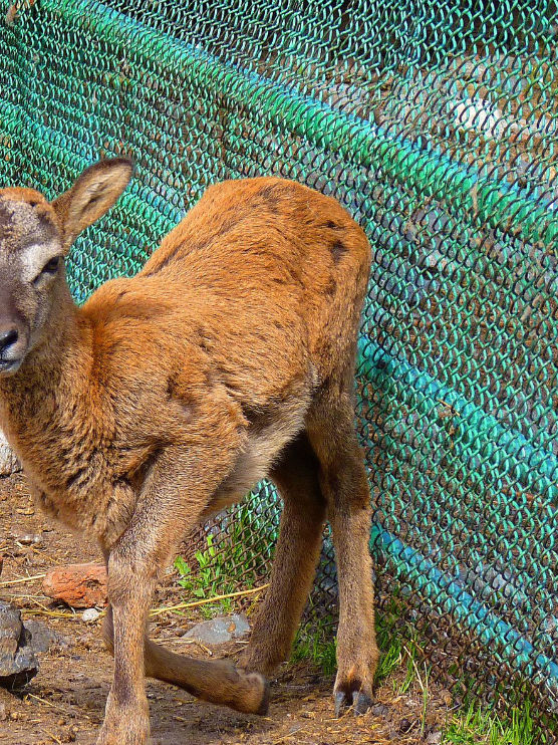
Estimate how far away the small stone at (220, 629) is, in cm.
582.4
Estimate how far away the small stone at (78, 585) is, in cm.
596.9
